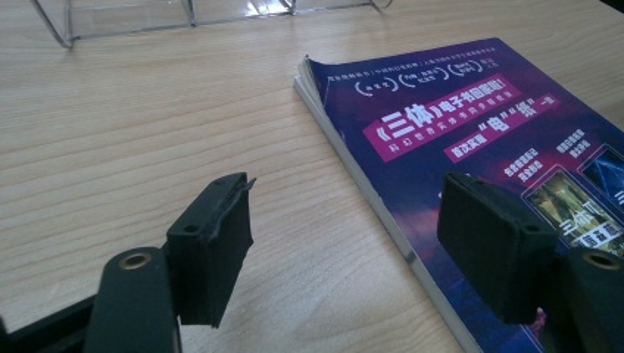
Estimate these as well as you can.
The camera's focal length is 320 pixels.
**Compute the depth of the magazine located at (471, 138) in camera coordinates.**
18.7 cm

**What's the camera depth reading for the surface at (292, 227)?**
15.3 cm

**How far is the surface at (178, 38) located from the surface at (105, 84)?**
6.2 cm

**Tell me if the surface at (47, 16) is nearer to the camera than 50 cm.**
Yes

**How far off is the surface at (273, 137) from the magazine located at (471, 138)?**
11.6 cm

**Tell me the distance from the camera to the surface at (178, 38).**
22.5 cm

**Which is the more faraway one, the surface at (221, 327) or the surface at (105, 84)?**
The surface at (105, 84)

